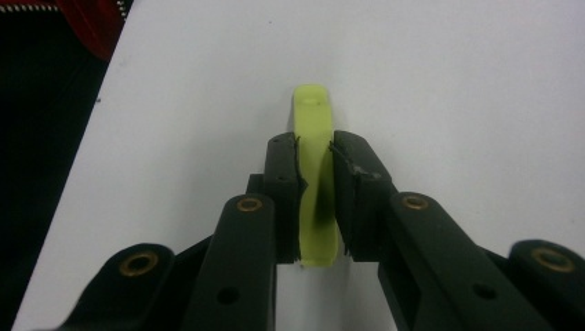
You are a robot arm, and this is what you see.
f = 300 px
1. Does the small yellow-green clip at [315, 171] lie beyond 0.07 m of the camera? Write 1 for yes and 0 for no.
1
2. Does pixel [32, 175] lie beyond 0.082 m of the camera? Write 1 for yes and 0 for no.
1
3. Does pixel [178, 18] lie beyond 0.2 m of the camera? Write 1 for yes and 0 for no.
0
